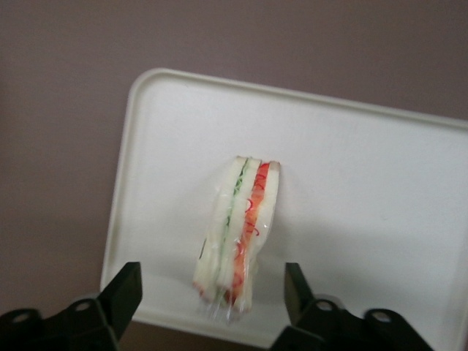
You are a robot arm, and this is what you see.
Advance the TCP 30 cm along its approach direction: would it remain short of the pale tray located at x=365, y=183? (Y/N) N.
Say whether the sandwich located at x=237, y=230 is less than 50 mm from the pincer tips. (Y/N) N.
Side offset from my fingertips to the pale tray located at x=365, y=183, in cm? 14.5 cm right to line up with the pale tray located at x=365, y=183.
